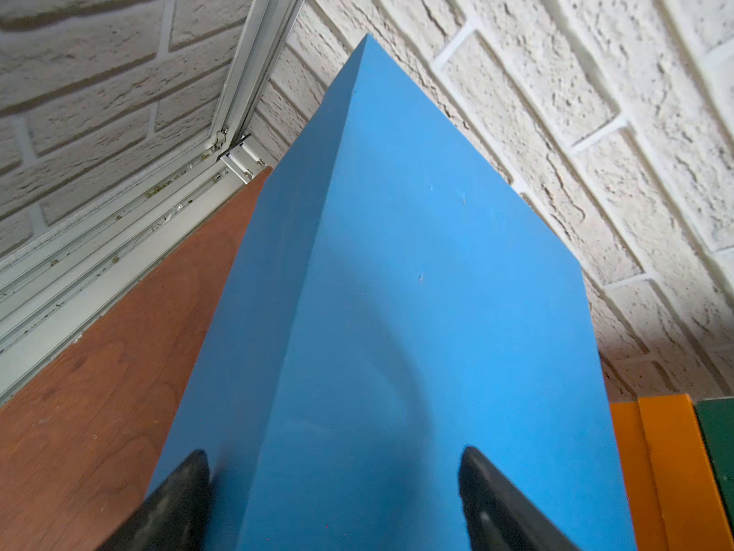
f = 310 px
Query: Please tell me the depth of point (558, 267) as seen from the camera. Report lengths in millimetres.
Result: about 228 mm
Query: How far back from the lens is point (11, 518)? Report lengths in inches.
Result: about 6.9 in
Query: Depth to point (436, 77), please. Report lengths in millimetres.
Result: about 318 mm
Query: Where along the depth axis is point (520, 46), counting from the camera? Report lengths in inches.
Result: about 11.2 in
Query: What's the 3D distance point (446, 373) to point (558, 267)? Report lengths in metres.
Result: about 0.154 m
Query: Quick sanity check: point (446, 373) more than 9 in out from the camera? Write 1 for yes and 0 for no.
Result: 0
